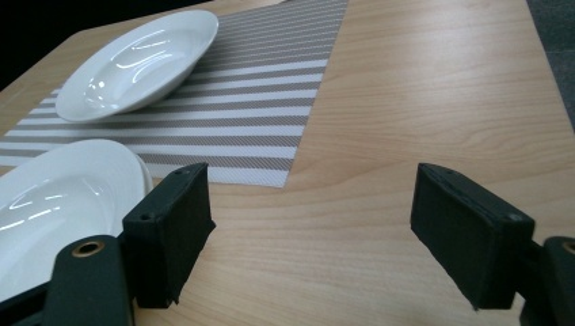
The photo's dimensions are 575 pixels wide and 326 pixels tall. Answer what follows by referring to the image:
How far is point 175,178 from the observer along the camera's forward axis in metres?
0.087

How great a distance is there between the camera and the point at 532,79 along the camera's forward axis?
0.652ft

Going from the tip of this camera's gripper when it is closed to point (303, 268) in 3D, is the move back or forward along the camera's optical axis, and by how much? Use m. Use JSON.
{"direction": "forward", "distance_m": 0.054}

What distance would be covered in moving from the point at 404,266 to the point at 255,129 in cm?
15.8

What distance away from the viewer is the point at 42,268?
0.203 m

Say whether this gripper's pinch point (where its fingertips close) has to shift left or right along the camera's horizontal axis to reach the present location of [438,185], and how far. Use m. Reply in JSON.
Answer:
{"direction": "right", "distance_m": 0.034}

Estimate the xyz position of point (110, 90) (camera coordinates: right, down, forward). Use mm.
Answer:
(-226, -93, 375)

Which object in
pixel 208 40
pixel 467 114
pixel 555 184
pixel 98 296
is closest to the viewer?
pixel 98 296

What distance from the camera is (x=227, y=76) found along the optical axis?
32.7 cm

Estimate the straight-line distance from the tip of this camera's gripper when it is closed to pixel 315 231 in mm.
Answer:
75

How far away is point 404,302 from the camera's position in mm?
141

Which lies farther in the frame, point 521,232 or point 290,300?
point 290,300

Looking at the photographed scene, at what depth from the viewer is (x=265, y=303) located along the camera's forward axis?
0.529 feet

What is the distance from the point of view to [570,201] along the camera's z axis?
0.479ft

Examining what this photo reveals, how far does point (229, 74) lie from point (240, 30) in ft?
0.336

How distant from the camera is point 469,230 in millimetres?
71

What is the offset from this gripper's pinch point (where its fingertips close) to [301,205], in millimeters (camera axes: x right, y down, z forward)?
(1, 22, 80)

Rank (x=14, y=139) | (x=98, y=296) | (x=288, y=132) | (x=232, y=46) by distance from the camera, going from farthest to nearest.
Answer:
1. (x=14, y=139)
2. (x=232, y=46)
3. (x=288, y=132)
4. (x=98, y=296)

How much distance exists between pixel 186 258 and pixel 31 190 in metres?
0.233

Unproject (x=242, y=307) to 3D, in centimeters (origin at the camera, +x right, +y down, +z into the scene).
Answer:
(-2.5, 8.1, 16.4)

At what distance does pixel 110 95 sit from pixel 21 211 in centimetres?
18.6

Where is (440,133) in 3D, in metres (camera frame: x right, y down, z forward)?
(0.101, -0.019, 0.195)

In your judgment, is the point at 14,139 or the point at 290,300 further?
the point at 14,139

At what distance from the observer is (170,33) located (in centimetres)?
39.5

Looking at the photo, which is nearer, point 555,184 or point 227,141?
point 555,184

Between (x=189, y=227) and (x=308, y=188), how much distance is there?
126 mm
